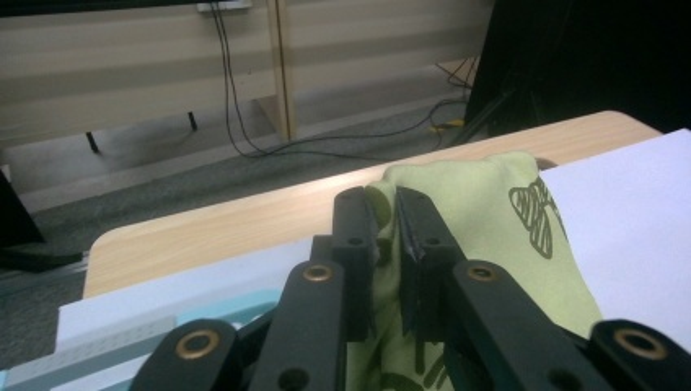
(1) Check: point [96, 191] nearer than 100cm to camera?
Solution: No
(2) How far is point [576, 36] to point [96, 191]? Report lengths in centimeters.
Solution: 180.7cm
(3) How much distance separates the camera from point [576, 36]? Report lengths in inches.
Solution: 47.2in
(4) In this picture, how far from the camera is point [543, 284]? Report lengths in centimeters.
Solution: 13.8cm
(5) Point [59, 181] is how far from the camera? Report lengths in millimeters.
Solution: 1350mm
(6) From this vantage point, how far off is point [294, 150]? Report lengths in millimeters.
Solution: 1537mm
